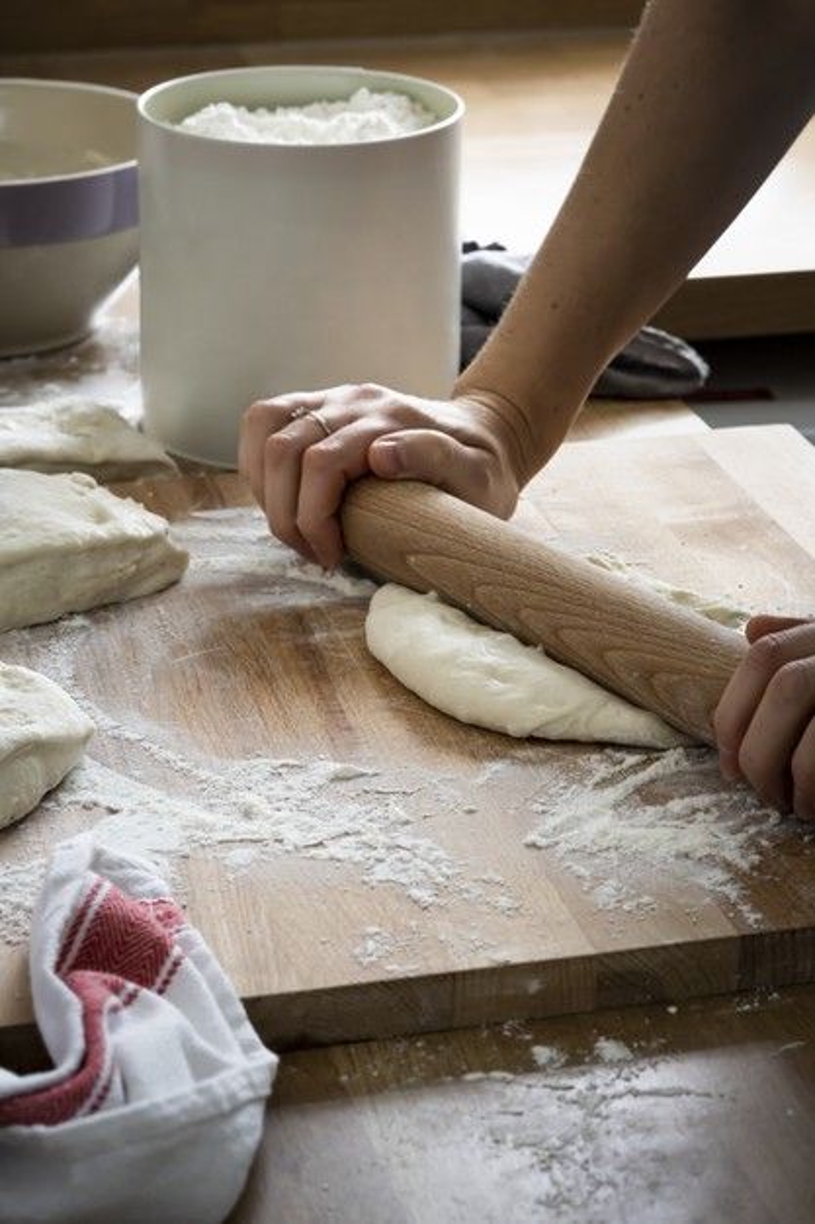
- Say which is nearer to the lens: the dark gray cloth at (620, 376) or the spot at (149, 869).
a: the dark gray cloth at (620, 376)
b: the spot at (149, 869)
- b
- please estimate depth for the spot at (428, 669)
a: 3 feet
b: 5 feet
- b
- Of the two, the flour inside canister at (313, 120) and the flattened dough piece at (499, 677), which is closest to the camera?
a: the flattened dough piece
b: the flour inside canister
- a
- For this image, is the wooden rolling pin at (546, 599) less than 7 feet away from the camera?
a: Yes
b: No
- a
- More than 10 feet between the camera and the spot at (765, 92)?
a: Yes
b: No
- b
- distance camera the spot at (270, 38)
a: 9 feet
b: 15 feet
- a
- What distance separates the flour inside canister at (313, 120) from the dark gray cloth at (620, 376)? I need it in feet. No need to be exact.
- 1 foot.
